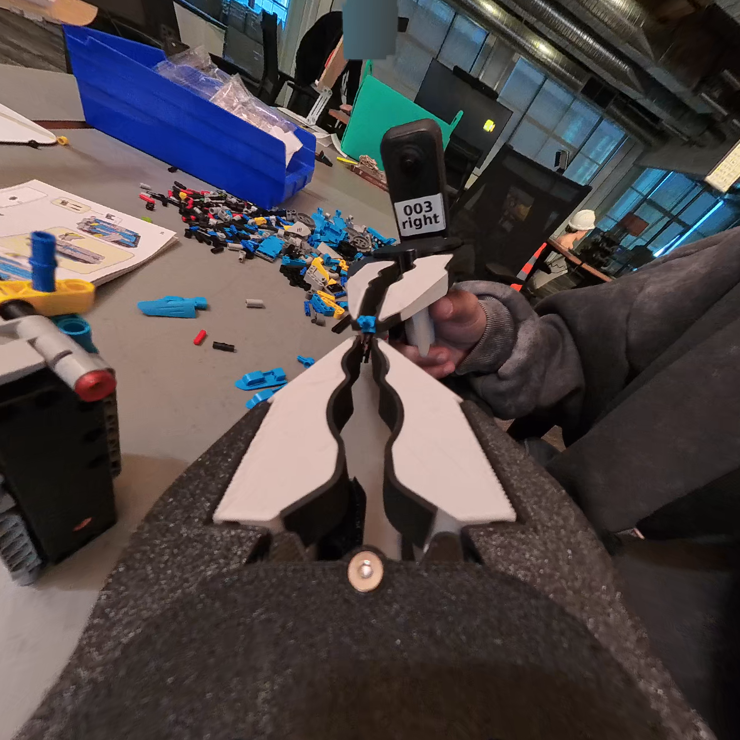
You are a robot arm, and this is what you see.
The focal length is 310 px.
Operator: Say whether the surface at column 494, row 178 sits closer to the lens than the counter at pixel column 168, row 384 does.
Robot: no
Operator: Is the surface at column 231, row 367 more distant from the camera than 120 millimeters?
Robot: yes
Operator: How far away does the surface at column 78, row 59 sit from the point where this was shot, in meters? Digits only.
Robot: 0.389
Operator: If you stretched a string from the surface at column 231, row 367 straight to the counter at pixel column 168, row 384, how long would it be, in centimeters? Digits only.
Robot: 4.5
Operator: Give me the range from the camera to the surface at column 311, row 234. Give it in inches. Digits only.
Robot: 19.4
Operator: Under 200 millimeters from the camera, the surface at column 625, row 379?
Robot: no
